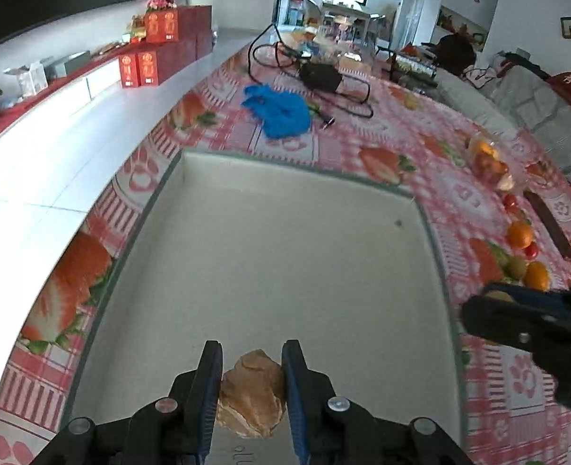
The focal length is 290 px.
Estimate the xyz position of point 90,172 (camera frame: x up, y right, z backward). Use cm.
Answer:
(30.8, -86.3, -108.2)

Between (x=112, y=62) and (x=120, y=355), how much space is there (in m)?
2.206

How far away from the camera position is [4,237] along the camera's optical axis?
0.757m

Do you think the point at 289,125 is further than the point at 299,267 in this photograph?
Yes

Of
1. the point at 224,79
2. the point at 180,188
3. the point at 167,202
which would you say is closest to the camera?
the point at 167,202

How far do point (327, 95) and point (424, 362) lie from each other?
1.464 ft

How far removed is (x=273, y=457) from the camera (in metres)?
0.116

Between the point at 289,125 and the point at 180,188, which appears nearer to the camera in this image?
the point at 180,188

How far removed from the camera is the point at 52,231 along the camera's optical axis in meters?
0.835

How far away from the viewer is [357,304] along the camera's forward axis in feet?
0.627

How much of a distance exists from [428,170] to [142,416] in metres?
0.399

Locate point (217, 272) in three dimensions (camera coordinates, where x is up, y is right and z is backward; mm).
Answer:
(-26, -45, -188)

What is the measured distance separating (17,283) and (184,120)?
36.11 inches

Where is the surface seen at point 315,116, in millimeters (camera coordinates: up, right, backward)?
(166, 46, -391)

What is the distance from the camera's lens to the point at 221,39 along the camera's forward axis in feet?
10.702

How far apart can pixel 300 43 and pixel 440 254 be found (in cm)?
103.6

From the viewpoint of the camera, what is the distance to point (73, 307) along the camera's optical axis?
0.140m

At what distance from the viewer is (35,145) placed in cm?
107.5

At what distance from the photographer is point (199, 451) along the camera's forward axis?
5.6 cm

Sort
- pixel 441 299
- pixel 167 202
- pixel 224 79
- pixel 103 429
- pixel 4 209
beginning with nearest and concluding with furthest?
1. pixel 103 429
2. pixel 441 299
3. pixel 167 202
4. pixel 224 79
5. pixel 4 209

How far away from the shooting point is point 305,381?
0.086 meters

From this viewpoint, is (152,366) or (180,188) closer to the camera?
(152,366)
